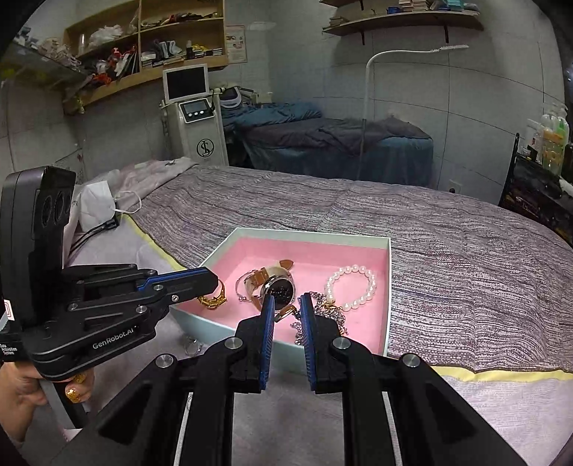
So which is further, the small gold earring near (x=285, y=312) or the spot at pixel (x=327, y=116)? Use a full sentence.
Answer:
Of the small gold earring near (x=285, y=312) and the spot at pixel (x=327, y=116), the one with the larger depth is the spot at pixel (x=327, y=116).
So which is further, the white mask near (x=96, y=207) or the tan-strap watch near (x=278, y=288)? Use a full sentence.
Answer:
Of the white mask near (x=96, y=207) and the tan-strap watch near (x=278, y=288), the one with the larger depth is the white mask.
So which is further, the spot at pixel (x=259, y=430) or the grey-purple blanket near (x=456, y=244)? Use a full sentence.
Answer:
Of the spot at pixel (x=259, y=430) and the grey-purple blanket near (x=456, y=244), the one with the larger depth is the grey-purple blanket near (x=456, y=244).
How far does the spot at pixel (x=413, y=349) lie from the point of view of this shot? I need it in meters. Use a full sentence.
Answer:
The spot at pixel (x=413, y=349) is at a depth of 0.160 meters.
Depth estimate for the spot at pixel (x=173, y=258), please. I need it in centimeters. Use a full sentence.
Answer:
Along the camera's viewing axis, the spot at pixel (x=173, y=258) is 32.8 centimeters out.
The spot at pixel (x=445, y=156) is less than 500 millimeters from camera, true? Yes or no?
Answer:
No
